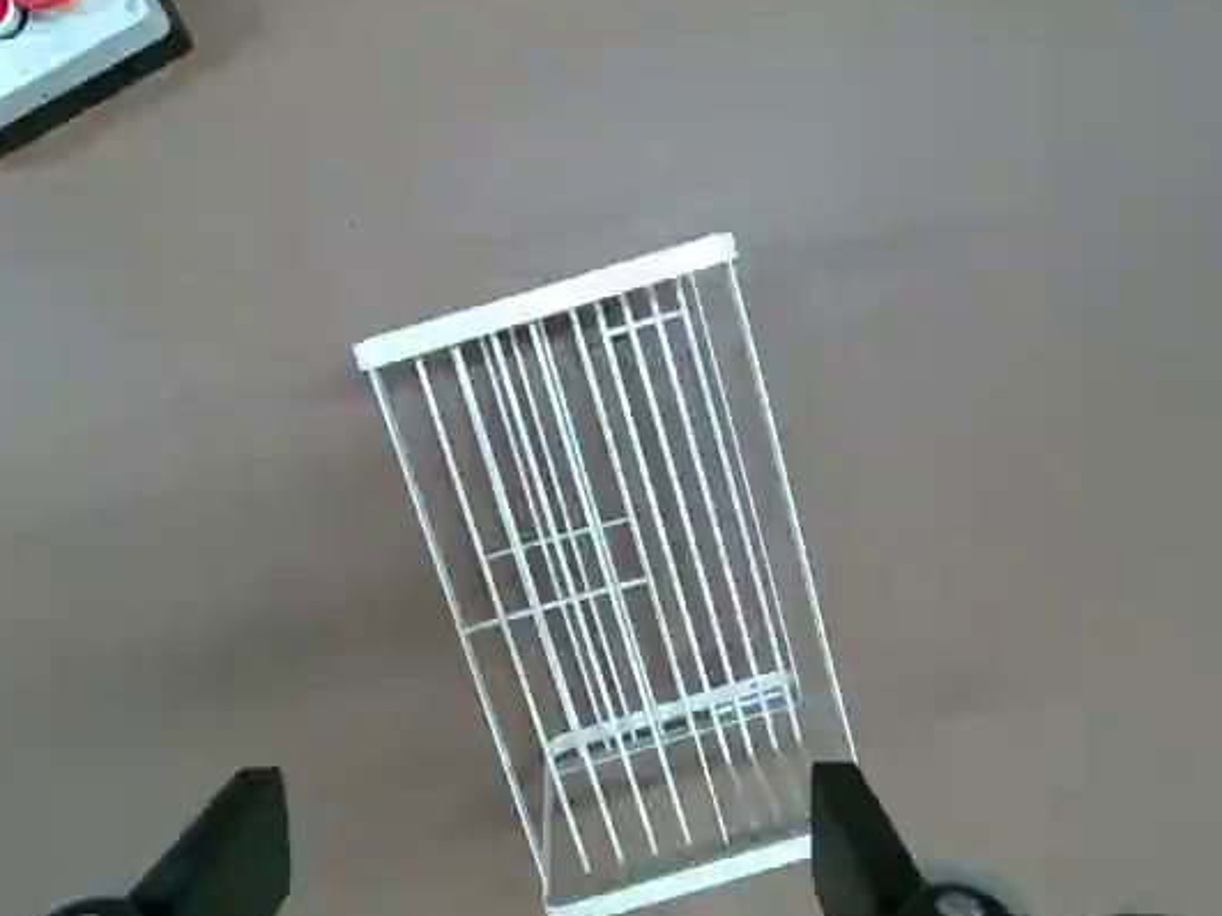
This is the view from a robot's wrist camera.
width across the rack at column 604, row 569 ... 24.2 cm
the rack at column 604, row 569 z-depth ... 58.8 cm
